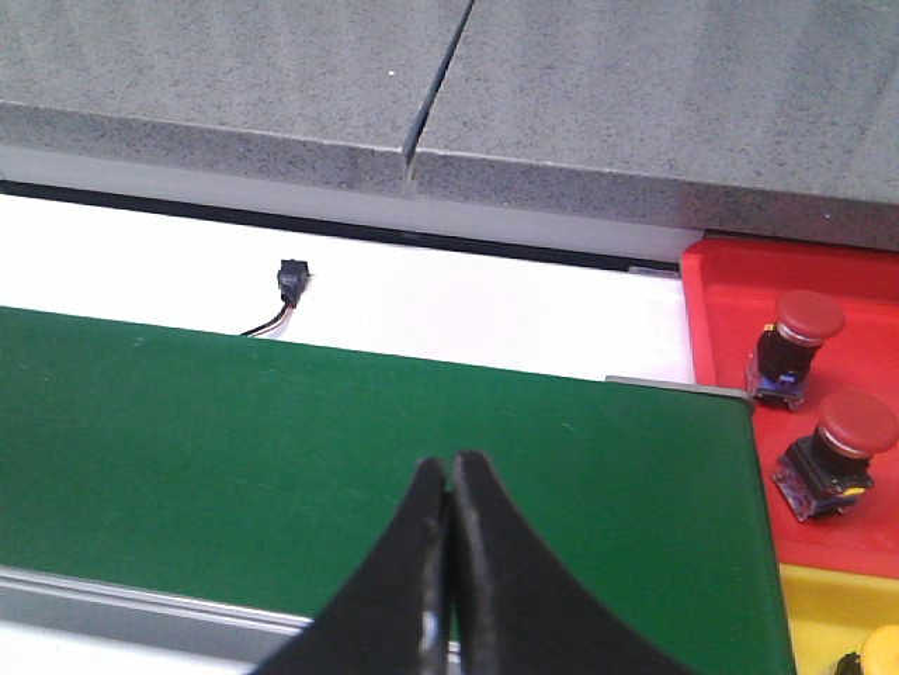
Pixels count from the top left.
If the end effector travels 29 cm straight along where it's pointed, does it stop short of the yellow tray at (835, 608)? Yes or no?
No.
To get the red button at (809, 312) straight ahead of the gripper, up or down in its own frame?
To aim directly at the red button at (809, 312), the end effector must shift, in its own frame, down.
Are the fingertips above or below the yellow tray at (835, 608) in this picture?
In the picture, the fingertips are above the yellow tray at (835, 608).
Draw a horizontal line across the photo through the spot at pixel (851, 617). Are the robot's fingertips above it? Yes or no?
Yes.
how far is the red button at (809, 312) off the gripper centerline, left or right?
The side offset from the fingertips to the red button at (809, 312) works out to 21 cm right.
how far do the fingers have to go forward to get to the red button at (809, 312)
The gripper's remaining advance to be level with the red button at (809, 312) is 29 cm.
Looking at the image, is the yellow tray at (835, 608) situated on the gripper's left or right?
Aligning the TCP with the yellow tray at (835, 608) requires a shift to the right.
